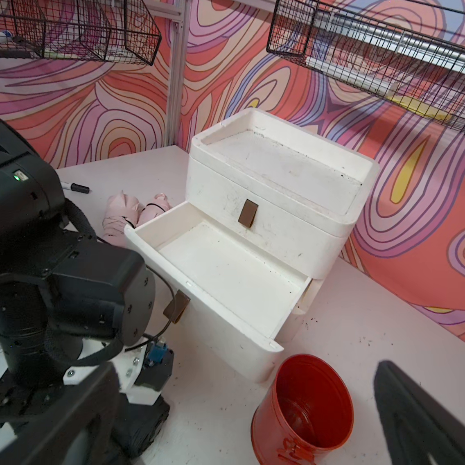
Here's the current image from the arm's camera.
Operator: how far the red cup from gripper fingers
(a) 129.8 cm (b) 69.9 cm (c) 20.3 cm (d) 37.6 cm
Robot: (d)
